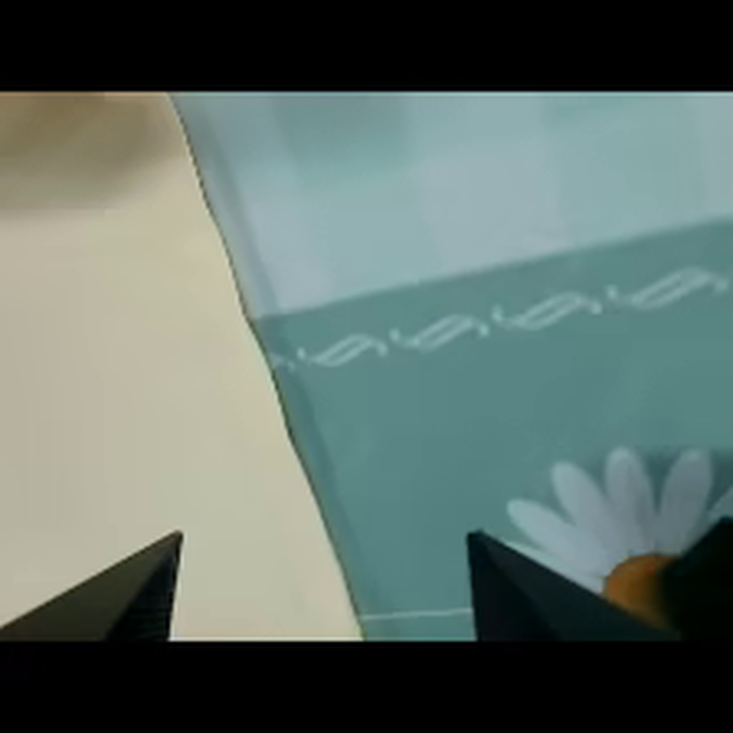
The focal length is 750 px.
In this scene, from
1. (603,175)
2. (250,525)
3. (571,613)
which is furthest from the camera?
(250,525)

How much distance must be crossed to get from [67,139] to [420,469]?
0.187m

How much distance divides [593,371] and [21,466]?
0.261 metres

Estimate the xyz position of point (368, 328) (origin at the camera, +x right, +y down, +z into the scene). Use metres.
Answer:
(0.019, -0.030, 0.283)

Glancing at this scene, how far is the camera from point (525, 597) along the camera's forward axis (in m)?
0.156

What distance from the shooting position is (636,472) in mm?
276

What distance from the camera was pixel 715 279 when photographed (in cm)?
24.4

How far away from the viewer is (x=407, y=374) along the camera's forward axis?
0.286 meters

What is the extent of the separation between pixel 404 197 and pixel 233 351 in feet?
0.301

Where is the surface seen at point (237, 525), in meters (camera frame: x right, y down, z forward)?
(-0.036, 0.053, 0.338)

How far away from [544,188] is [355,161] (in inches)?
2.55

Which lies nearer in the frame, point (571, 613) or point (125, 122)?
point (571, 613)

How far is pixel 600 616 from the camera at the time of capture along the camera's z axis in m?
0.141

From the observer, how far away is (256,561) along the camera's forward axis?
342mm

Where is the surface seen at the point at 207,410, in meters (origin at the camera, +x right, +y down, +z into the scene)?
(-0.047, 0.001, 0.318)

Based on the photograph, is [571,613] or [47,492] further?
[47,492]

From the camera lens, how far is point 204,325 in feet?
0.994

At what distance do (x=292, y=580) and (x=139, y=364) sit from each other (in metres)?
0.119

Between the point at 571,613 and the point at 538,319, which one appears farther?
the point at 538,319

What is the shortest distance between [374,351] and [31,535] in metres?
0.207

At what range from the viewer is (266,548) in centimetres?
33.8

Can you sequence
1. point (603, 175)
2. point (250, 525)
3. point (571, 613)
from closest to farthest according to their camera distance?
point (571, 613) < point (603, 175) < point (250, 525)

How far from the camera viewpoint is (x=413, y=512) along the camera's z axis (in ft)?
0.998
